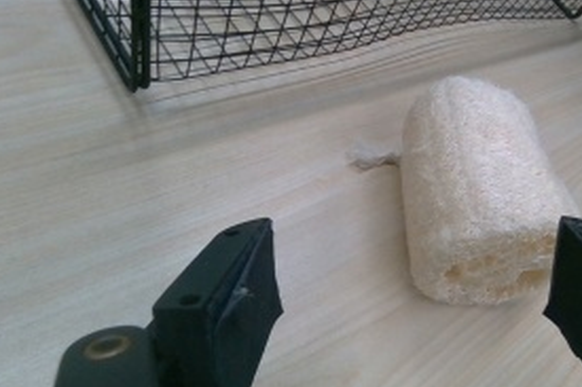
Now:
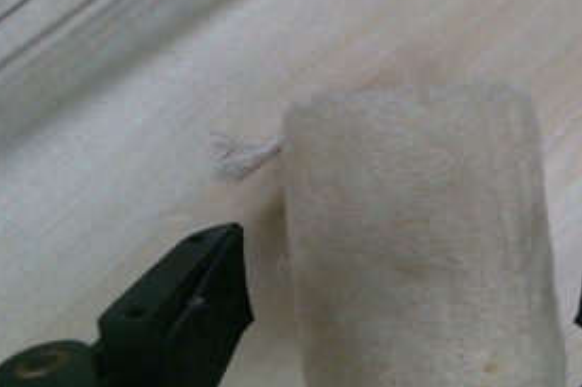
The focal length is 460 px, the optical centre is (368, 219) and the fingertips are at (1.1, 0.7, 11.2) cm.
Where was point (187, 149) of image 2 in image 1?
[334, 149]
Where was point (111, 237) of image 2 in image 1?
[285, 178]
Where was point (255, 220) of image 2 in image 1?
[368, 193]
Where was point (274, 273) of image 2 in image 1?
[381, 221]
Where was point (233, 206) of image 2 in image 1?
[356, 182]
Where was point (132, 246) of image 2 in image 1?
[295, 185]
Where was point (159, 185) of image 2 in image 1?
[318, 160]
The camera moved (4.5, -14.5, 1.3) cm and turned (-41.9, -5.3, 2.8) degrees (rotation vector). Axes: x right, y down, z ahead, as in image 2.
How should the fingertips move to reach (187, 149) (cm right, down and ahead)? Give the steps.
Match in image 1: (334, 149)
Lens distortion: small
Without the rotation = (334, 149) rotated by (41.9, 5.3, -2.8) degrees = (355, -336)
Disparity in y = -336 - 149 = -485 px
Pixels from centre = -336 - 219 = -555 px
Depth = (focal length * move down - pixels from centre * move ahead) / disparity = (460 * (-14.5) - (-555) * 1.3) / (-485) = (-6670 - (-721.5)) / (-485) = -5948.5 / (-485) = 12.3 cm
Right of the camera = (x - centre x) * depth / focal length = (187 - 368) * 12.3 / 460 = -4.8 cm
Down from the camera = (y - centre y) * depth / focal length = (149 - 219) * 12.3 / 460 = -1.9 cm
Offset = (right, down, depth) - fingertips = (-4.8, -1.9, 12.3) - (1.1, 0.7, 11.2) = (-5.9, -2.6, 1.1) cm
Between the fingers? no
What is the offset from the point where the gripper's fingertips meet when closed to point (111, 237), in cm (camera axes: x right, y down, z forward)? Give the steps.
Match in image 1: (285, 178)
Lens distortion: small
Without the rotation = (285, 178) rotated by (41.9, 5.3, -2.8) degrees = (290, -263)
Disparity in y = -263 - 237 = -500 px
Pixels from centre = -263 - 219 = -482 px
Depth = (focal length * move down - pixels from centre * move ahead) / disparity = (460 * (-14.5) - (-482) * 1.3) / (-500) = (-6670 - (-626.6)) / (-500) = -6043.4 / (-500) = 12.1 cm
Right of the camera = (x - centre x) * depth / focal length = (111 - 368) * 12.1 / 460 = -6.8 cm
Down from the camera = (y - centre y) * depth / focal length = (237 - 219) * 12.1 / 460 = 0.5 cm
Offset = (right, down, depth) - fingertips = (-6.8, 0.5, 12.1) - (1.1, 0.7, 11.2) = (-7.9, -0.2, 0.9) cm
Between the fingers? no
